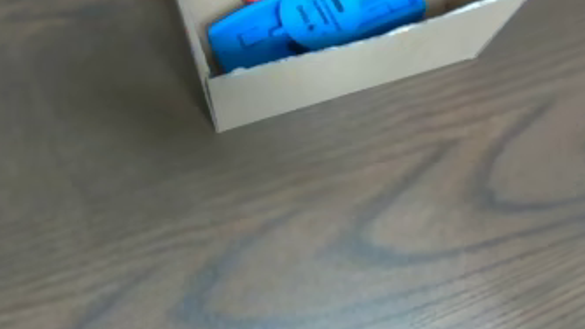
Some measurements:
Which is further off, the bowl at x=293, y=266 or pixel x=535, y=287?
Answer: No bowl in view.
Let me know whether pixel x=466, y=287 is farther from the camera than 60 centimeters. Reply YES or NO.
Answer: NO.
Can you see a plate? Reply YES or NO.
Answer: NO.
depth of the container at x=347, y=58
(Unit: cm) Round it. Number only.
Answer: 32
